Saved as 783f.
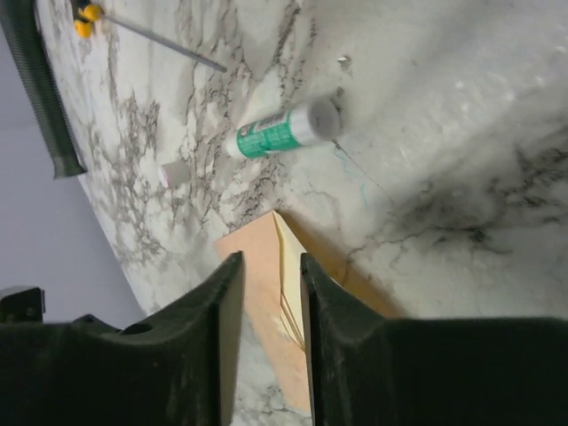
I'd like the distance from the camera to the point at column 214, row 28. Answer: 0.20 m.
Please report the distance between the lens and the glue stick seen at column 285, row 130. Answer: 0.16 m.
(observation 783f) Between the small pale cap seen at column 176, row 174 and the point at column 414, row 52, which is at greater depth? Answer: The small pale cap seen at column 176, row 174.
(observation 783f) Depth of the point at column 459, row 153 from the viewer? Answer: 0.12 m.
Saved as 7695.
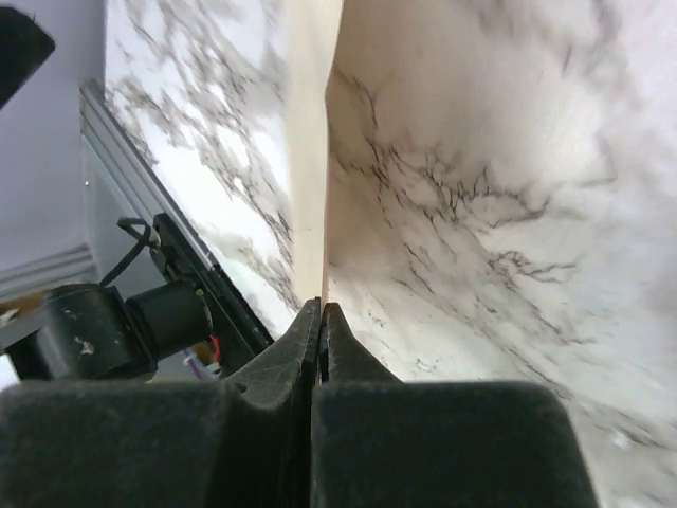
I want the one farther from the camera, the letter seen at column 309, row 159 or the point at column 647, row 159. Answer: The letter seen at column 309, row 159.
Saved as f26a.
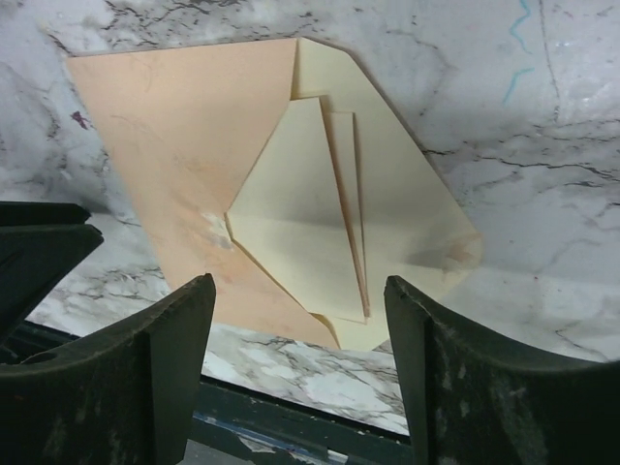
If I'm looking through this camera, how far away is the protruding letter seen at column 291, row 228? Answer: 0.18 m.
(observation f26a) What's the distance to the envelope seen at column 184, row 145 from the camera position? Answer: 0.17 m.
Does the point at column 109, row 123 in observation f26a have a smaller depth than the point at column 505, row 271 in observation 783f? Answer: No.
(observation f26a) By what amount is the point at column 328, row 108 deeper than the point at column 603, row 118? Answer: 0.03 m.
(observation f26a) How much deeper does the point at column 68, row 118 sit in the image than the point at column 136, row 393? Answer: 0.10 m.
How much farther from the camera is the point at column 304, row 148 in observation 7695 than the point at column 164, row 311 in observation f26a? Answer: 0.14 m.
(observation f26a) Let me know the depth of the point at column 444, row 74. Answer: 0.12 m.
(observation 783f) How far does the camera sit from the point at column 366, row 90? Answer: 0.14 m.
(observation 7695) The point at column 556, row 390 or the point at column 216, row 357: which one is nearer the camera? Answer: The point at column 556, row 390.
